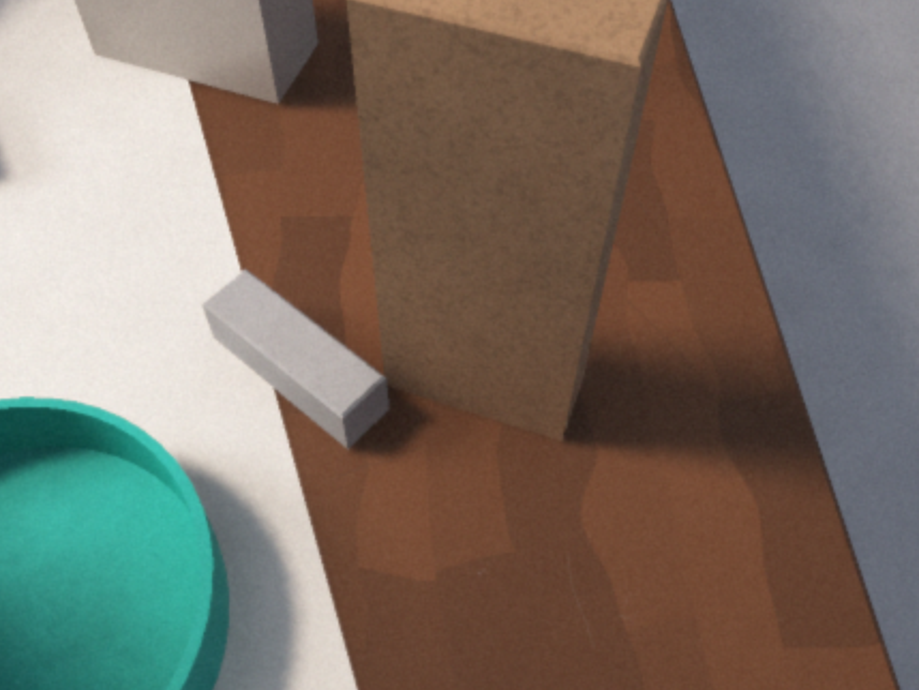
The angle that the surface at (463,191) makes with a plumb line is 0°.
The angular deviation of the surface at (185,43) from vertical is 0°.
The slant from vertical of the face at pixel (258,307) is 90°.
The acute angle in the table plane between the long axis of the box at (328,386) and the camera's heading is 50°.
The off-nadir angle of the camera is 33°.
